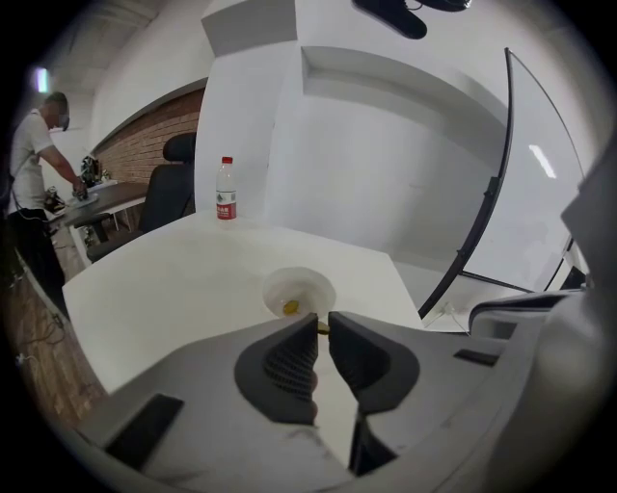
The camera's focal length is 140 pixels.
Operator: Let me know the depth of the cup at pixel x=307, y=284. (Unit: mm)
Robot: 195mm
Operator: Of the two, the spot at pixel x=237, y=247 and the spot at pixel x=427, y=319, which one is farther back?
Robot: the spot at pixel x=427, y=319
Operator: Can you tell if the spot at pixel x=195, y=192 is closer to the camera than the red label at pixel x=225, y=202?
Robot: no
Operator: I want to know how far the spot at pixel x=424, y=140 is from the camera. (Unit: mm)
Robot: 443mm
